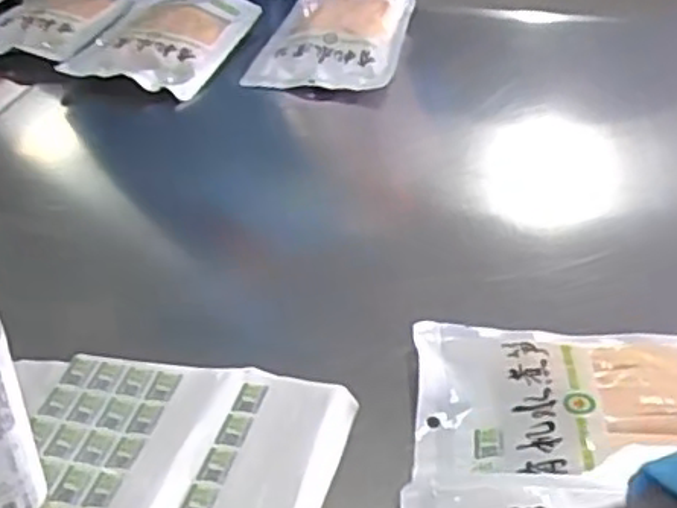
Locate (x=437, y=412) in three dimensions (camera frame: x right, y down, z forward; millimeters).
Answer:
(60, 97, 520)

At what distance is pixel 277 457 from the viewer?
0.490 m

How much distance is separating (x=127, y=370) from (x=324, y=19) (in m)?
0.605

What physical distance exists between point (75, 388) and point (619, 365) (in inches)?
13.46

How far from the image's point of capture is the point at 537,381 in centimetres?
52.3

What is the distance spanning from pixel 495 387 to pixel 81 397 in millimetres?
259

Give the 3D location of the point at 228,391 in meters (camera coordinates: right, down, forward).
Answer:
(-0.069, 0.087, 0.537)

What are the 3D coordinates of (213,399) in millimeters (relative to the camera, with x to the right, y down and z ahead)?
(-78, 91, 533)

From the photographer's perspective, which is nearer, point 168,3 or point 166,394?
point 166,394

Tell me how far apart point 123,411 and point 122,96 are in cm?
47.9

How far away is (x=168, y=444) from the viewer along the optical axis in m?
0.502

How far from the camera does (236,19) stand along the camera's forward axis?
1054mm

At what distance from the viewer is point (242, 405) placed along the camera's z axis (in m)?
0.526

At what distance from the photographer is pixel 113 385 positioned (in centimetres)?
54.2

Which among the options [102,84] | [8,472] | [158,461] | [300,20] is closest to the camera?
[8,472]

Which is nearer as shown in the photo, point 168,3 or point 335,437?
point 335,437

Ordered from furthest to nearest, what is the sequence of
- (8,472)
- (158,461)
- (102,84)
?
(102,84)
(158,461)
(8,472)

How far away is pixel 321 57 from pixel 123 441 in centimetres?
58.3

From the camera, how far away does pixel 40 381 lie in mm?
548

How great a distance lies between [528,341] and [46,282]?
1.081 m

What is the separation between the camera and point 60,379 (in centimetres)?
54.9

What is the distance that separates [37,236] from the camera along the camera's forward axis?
1.382 m
